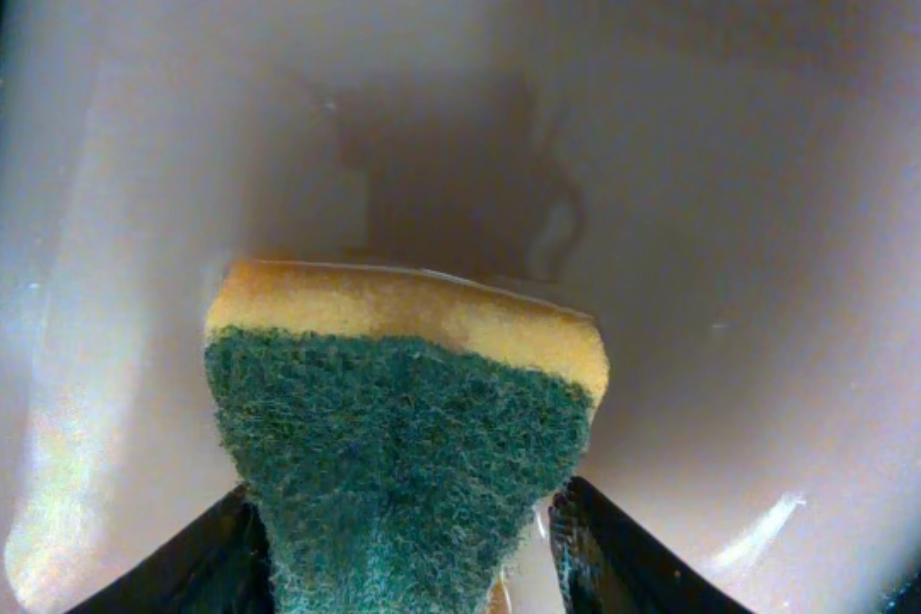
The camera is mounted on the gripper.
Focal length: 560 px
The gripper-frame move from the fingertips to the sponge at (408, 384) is 0 mm left, 36 mm up and 16 mm back.
